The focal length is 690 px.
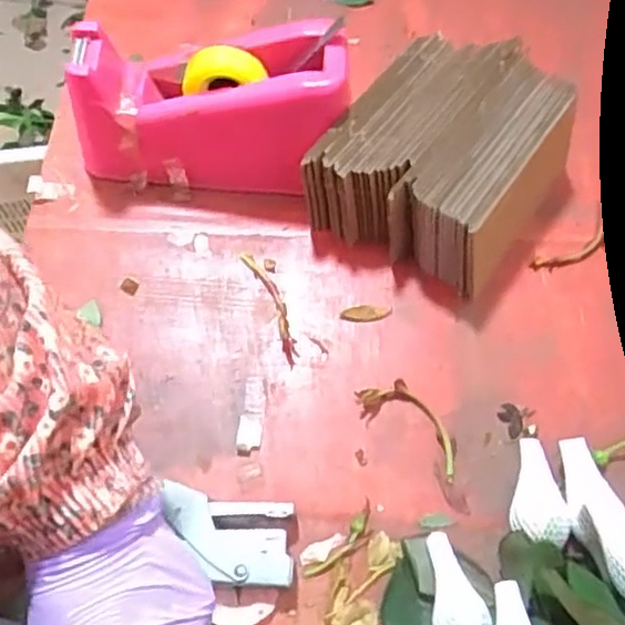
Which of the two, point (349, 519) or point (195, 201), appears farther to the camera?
point (195, 201)

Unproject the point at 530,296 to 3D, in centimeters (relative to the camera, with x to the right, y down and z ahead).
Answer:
(15.6, -1.1, 49.8)

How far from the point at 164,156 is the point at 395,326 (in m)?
0.210

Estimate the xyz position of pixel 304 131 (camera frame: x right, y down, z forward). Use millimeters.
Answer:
(-6, -126, 484)

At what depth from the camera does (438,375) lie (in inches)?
18.56

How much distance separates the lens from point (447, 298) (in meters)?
0.496

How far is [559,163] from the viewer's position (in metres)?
0.530

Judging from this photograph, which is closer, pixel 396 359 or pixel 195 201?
pixel 396 359

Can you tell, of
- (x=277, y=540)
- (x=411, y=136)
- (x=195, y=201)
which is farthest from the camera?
(x=195, y=201)

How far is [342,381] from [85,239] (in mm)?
226

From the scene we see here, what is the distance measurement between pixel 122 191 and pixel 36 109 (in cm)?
124.6

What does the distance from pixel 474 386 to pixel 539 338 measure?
60mm

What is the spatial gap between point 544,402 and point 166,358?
25.8cm

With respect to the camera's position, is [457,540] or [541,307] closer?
[457,540]

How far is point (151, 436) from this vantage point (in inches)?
17.96

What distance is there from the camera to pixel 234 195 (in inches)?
20.98

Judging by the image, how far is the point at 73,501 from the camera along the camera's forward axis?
28.9 cm

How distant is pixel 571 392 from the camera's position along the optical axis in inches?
18.26

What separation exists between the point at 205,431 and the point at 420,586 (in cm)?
16.6

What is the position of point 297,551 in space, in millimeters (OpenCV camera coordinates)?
(-9, 148, 425)

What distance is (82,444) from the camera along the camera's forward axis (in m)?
0.291

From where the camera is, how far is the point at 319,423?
1.506ft

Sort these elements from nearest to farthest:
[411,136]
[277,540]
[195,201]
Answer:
[277,540] → [411,136] → [195,201]
